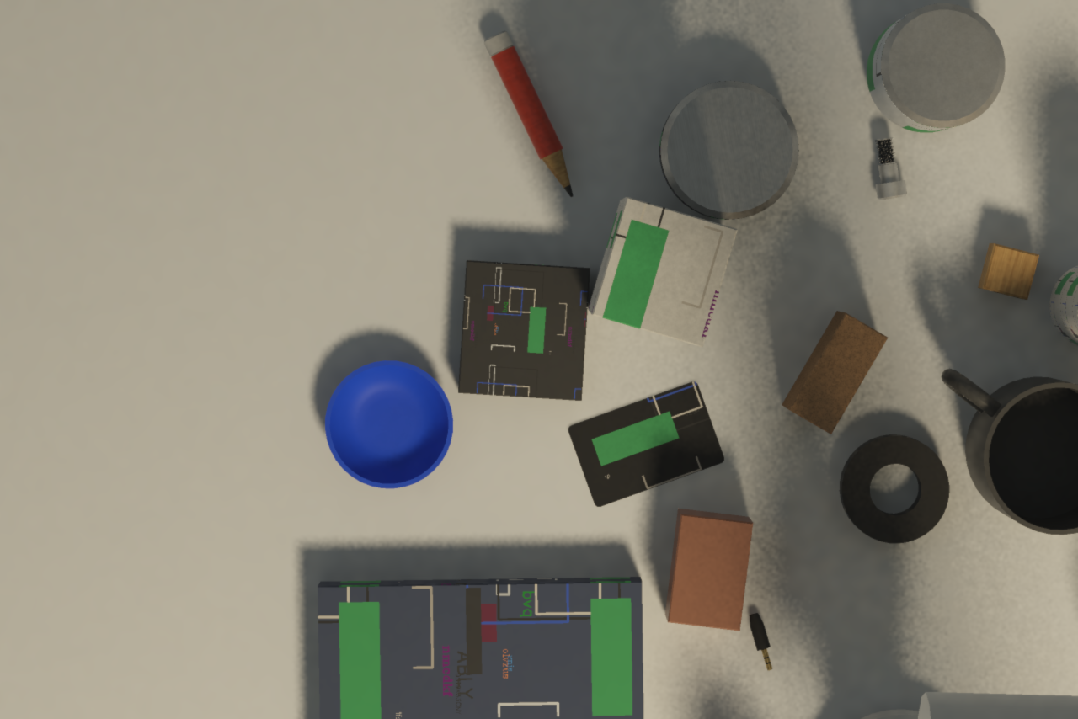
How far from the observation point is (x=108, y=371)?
7.919 feet

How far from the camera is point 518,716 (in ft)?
7.84

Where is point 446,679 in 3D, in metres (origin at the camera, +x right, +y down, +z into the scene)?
(-0.057, 0.197, 2.389)

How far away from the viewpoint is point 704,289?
2229 mm

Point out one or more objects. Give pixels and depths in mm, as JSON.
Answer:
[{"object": "bowl", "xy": [389, 424], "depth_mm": 2411}]

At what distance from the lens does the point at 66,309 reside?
2413 millimetres

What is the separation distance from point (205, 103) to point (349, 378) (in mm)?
194

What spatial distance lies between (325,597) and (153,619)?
114 mm

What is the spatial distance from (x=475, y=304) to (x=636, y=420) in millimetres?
126

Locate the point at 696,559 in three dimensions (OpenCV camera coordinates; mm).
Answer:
(96, 122, 2364)

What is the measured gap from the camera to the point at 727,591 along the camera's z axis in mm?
2365

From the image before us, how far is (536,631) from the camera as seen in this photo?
2.39 meters

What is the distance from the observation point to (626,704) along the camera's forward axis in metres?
2.39

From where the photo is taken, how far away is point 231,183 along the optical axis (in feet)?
7.91

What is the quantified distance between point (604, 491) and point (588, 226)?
0.17 metres
